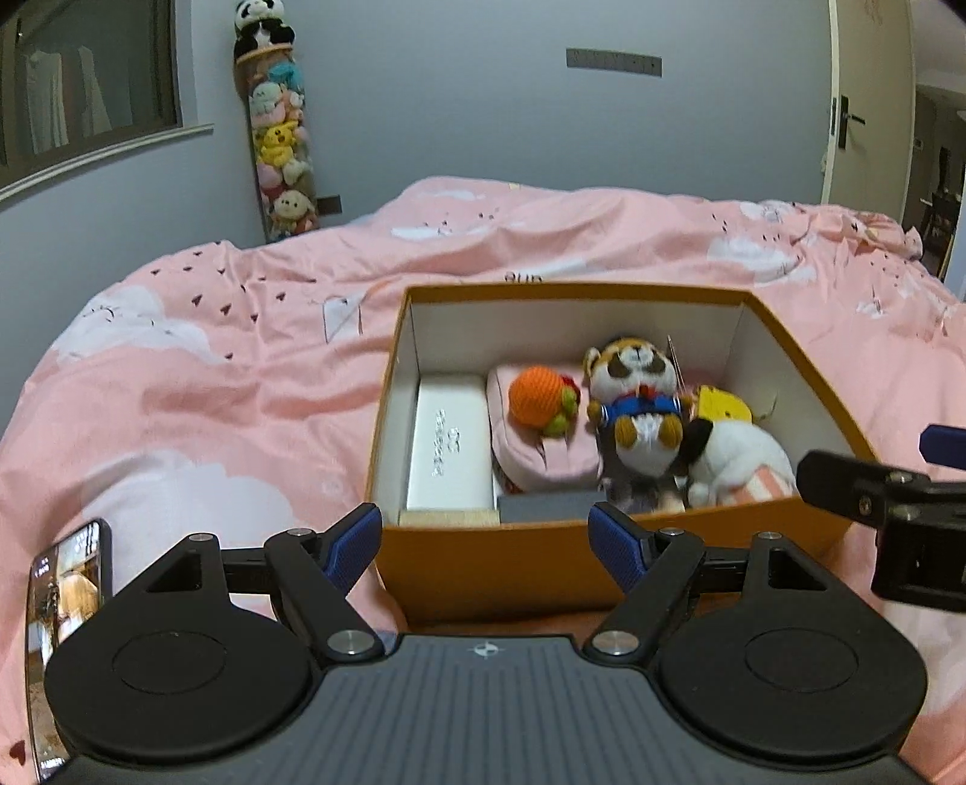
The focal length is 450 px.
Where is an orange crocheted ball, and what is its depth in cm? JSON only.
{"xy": [535, 390], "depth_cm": 30.2}
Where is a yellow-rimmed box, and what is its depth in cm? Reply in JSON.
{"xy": [474, 570], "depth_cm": 19.4}
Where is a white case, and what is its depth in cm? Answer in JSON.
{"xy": [451, 470], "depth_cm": 30.5}
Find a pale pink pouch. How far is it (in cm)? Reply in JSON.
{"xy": [535, 462], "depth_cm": 30.0}
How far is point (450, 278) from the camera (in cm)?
53.6
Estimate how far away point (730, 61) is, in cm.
124.9
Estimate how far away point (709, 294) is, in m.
0.333
